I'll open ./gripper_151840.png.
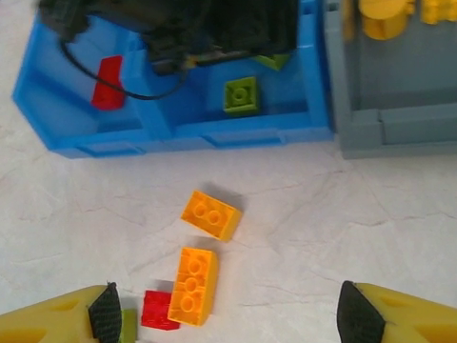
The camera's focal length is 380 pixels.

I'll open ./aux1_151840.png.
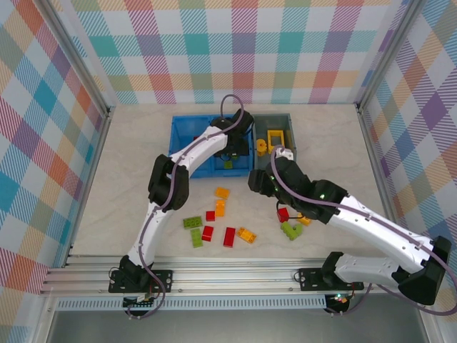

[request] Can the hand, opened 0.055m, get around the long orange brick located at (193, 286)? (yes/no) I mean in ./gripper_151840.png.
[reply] yes
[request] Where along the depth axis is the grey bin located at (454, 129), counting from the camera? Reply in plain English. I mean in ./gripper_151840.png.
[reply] It's about 0.250m away.
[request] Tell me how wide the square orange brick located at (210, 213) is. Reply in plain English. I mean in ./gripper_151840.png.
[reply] Maybe 0.031m.
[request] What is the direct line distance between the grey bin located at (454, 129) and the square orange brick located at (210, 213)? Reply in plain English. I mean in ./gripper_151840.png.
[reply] My estimate is 0.203m.
